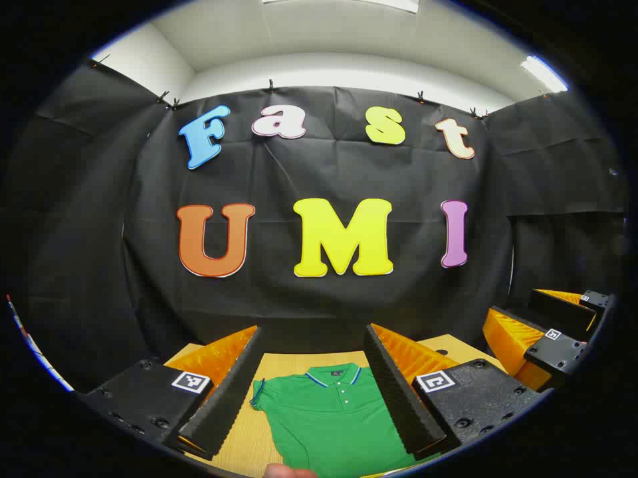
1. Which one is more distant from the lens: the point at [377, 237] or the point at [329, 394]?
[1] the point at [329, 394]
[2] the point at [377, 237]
2
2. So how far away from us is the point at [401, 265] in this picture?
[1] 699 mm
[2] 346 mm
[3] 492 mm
1
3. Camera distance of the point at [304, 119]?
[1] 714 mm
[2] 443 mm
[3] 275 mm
1
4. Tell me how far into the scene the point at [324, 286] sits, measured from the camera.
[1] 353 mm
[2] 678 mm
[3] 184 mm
2
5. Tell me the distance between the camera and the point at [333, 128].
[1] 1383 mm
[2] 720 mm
2
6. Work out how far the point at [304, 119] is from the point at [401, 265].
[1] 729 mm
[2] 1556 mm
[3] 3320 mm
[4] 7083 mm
1
